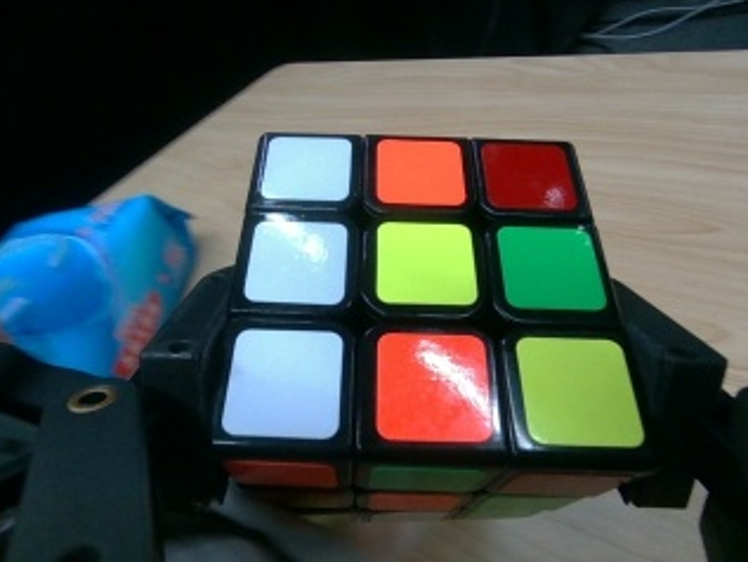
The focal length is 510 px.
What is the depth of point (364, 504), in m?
0.087
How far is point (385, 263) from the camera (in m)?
0.082
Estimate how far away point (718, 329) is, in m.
0.208
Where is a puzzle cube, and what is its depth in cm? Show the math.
Position in the image: (421, 298)
Edges: (229, 324), (623, 331)
Size in the image = √((623 - 229)² + (331 - 324)²) = 394 px
Actual size ≈ 5.9 cm
Distance = focal length · actual size / size in the image = 510 · 5.9 / 394 = 7.6 cm
